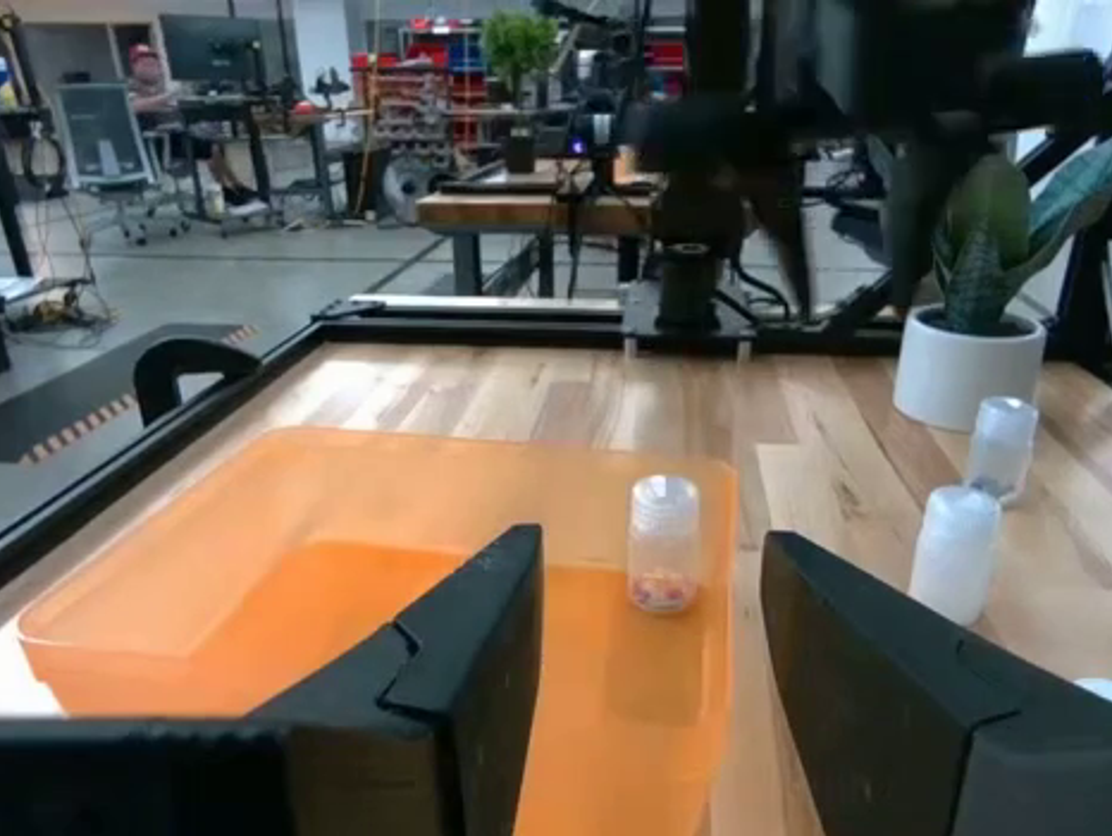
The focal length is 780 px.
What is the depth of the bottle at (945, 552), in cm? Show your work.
True size: about 3.4 cm
Edge pixels: (918, 547), (993, 561)
Size in pixels = sqrt((993 - 918)^2 + (561 - 547)^2) = 76 px
Distance from the camera = focal length * true size / size in pixels = 780 * 3.4 / 76 = 34.9 cm
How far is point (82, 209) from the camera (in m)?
4.50
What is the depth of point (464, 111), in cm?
403.9
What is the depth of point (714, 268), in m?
0.73
